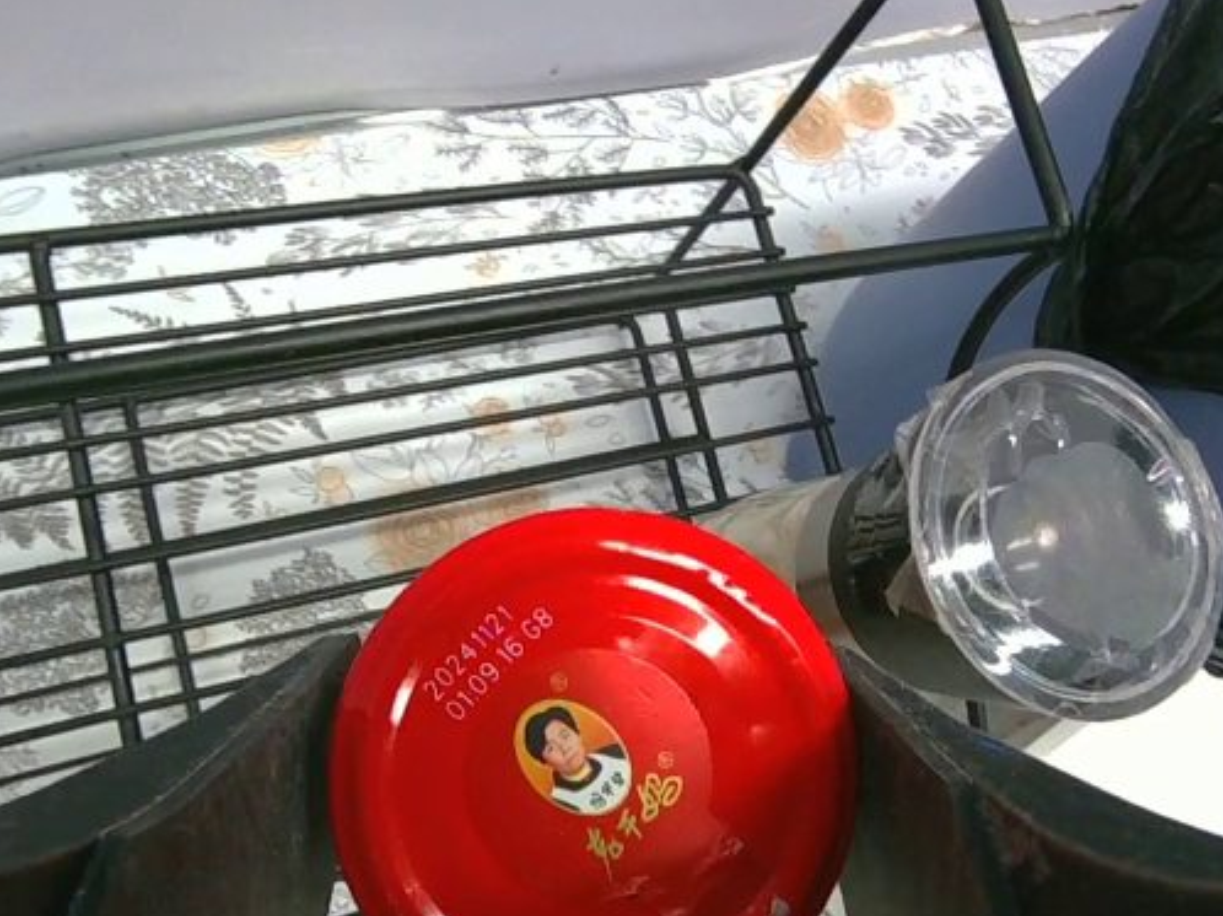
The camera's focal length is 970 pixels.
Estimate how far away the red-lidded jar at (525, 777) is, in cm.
11.7
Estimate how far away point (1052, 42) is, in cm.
54.7
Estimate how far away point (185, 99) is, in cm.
37.7
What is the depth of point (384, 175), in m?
0.421
